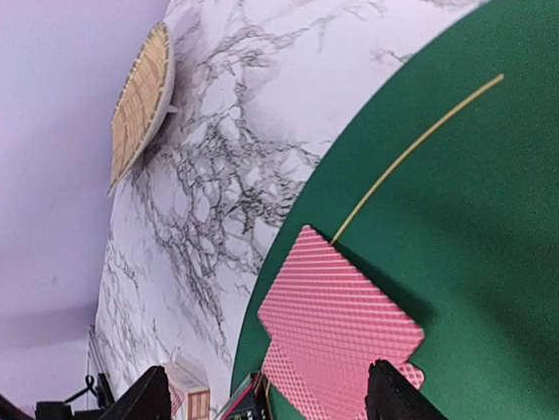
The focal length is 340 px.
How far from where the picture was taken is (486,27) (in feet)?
0.377

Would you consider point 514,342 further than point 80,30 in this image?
No

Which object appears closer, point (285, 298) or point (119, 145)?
point (285, 298)

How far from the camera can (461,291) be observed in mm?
117

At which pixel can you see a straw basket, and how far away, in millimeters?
[139, 99], 415 millimeters

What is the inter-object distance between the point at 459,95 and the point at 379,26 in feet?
0.212

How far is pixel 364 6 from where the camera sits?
0.169m

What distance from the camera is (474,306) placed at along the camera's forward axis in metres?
0.112

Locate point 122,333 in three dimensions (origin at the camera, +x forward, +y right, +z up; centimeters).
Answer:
(41.2, -21.2, -16.9)

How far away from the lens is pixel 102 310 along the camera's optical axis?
19.96 inches

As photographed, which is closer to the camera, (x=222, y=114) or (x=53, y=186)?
(x=222, y=114)

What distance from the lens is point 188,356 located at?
10.60 inches

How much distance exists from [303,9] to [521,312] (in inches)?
8.59

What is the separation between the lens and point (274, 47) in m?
0.228

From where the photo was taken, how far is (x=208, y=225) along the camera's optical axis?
26.5 cm

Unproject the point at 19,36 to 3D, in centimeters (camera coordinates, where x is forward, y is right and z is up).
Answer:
(34.8, -37.1, 25.2)

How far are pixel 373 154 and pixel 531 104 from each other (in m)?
0.077

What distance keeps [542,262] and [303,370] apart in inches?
5.05
